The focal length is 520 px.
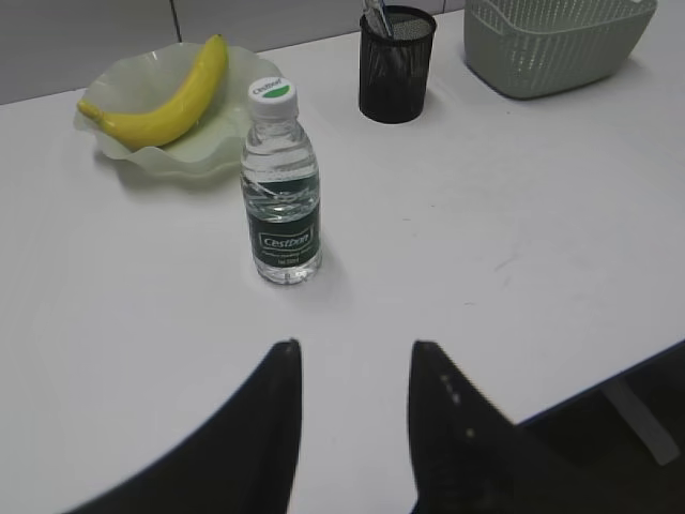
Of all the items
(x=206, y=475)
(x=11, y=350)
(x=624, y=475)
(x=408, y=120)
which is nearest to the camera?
(x=206, y=475)

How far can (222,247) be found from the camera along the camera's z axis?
1.545 feet

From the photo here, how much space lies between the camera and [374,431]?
0.360 m

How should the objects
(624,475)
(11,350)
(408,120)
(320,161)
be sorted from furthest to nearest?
(624,475)
(408,120)
(320,161)
(11,350)

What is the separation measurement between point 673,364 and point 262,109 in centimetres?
123.1

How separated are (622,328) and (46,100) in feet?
2.141

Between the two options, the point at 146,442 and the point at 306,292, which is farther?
the point at 306,292

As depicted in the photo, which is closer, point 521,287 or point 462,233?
point 521,287

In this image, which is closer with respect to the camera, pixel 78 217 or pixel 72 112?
pixel 78 217

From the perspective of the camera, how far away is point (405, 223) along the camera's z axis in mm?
495

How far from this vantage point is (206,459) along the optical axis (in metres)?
0.073

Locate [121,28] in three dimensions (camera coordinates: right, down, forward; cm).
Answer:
(-26.0, -24.6, 62.5)

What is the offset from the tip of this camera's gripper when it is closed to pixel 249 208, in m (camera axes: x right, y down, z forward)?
(-0.071, -0.057, 0.269)

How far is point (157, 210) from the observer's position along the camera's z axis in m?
0.503

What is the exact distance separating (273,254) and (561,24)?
56.6 centimetres

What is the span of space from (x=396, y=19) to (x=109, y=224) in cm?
37.4

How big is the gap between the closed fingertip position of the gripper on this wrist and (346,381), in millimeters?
273

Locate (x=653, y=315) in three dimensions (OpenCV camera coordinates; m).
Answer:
(0.250, 0.063, 0.428)

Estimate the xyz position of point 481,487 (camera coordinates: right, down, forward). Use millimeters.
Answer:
(17, 31, 66)

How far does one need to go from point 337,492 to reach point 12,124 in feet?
1.752

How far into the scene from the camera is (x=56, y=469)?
1.114 feet

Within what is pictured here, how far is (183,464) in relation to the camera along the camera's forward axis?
7.2 centimetres

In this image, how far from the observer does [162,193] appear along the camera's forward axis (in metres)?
0.519

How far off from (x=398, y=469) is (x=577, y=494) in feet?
0.994

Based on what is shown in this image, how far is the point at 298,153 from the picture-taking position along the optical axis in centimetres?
36.4

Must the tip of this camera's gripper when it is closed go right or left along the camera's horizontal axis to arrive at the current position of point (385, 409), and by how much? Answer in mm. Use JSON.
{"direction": "right", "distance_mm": 27}

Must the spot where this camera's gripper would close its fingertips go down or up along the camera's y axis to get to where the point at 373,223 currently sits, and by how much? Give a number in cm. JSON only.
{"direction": "up", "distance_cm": 4.9}
